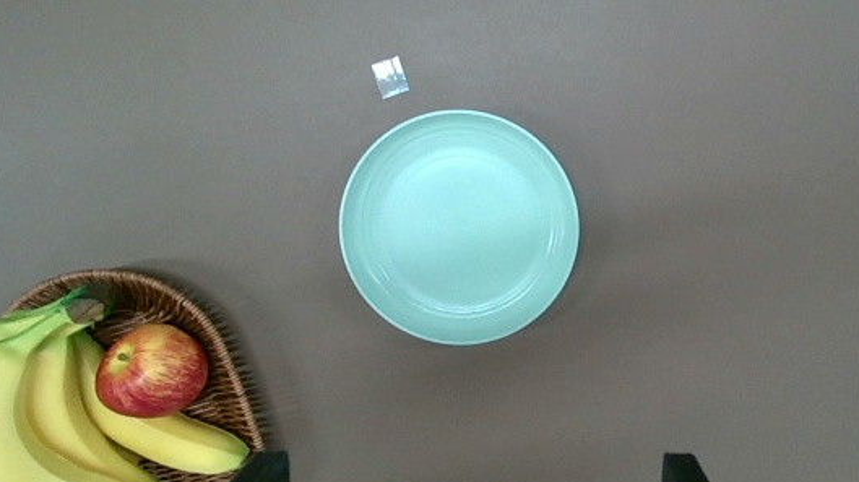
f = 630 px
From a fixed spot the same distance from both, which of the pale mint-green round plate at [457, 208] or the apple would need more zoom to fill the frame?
The apple

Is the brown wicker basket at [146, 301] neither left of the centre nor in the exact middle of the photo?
No

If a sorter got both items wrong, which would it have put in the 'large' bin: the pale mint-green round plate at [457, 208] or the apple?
The apple

